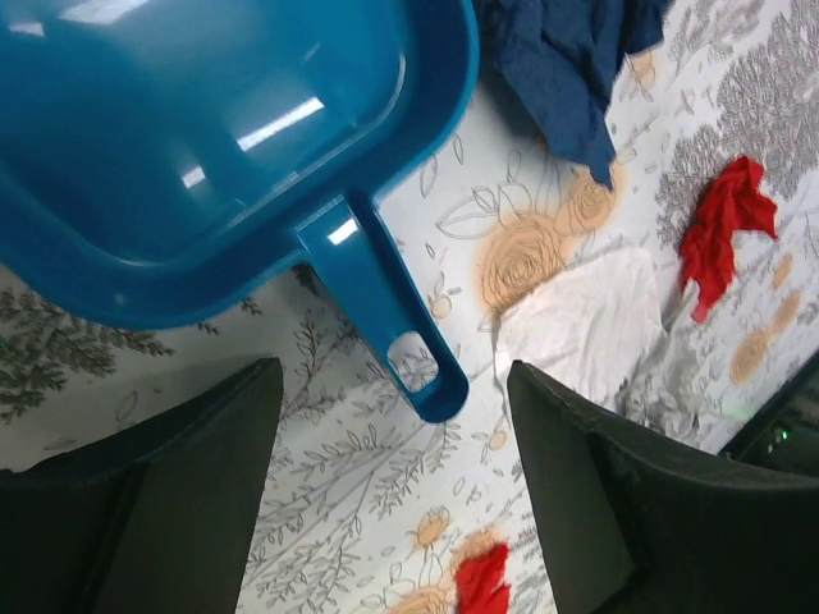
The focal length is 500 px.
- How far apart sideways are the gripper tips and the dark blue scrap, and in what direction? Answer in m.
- 0.052 m right.
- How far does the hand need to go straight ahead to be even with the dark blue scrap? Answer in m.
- About 0.086 m.
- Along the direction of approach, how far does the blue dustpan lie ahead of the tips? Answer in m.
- About 0.025 m.
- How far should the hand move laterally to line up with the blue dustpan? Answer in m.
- 0.047 m left.
